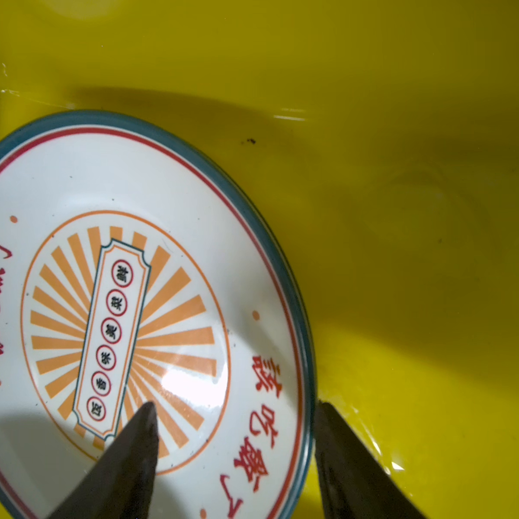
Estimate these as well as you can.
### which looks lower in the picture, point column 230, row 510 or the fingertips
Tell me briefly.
Point column 230, row 510 is lower in the picture.

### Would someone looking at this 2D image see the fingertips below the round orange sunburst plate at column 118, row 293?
Yes.

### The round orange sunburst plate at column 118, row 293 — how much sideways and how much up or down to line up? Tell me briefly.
Approximately 54 mm left and 11 mm up.

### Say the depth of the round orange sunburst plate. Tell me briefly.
Maybe 135 mm.

